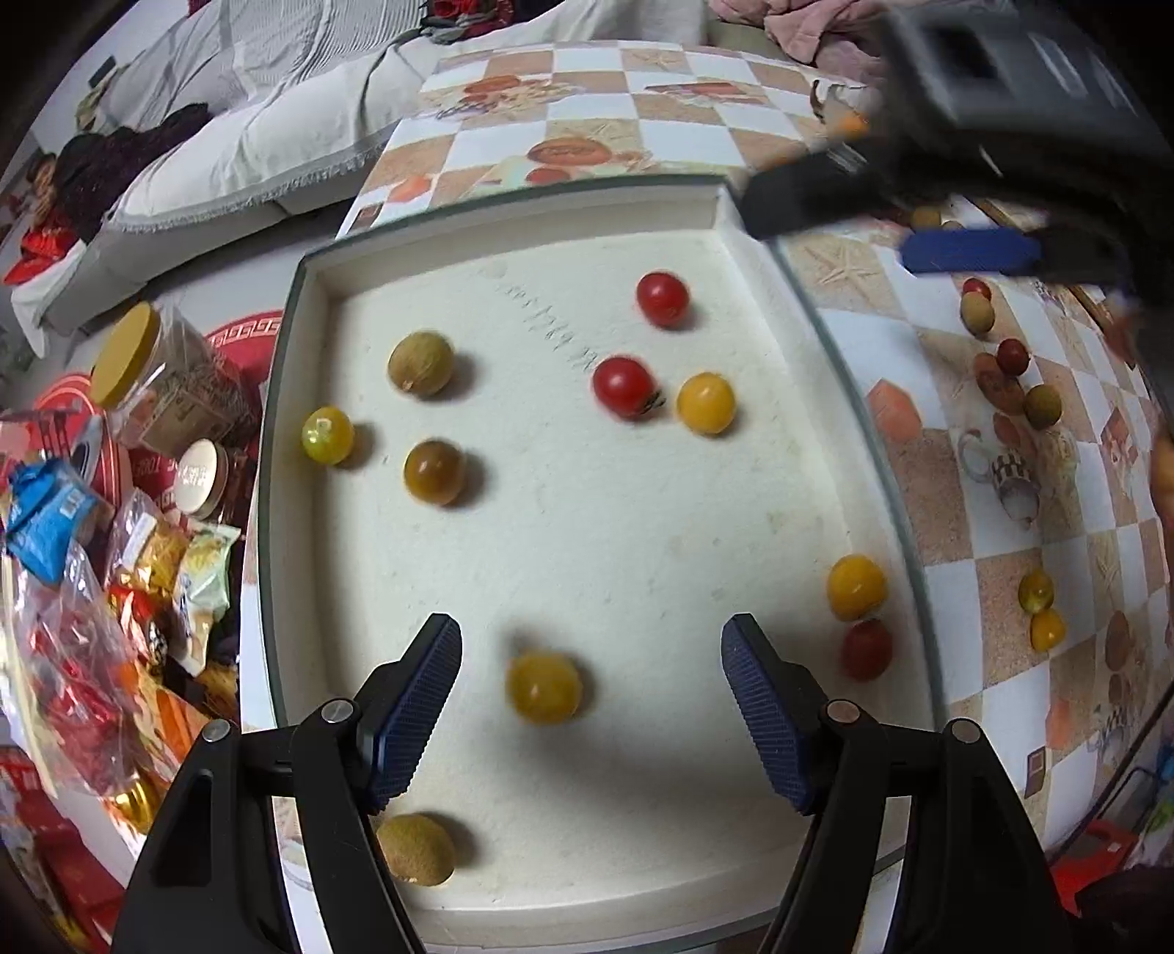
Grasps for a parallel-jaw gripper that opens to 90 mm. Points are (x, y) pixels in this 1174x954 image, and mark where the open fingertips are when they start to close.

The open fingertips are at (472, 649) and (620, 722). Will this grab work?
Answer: Yes

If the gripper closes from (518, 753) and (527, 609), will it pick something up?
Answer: Yes

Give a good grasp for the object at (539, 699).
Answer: [[493, 637], [599, 731]]

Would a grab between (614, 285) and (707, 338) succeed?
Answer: Yes

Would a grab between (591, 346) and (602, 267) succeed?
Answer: No

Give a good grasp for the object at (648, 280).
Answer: [[610, 302], [709, 321]]

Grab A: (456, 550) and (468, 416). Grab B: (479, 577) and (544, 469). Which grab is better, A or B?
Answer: A

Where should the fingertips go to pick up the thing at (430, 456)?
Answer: [[398, 523], [487, 439]]

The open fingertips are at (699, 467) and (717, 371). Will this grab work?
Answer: Yes

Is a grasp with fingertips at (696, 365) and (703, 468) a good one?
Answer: Yes

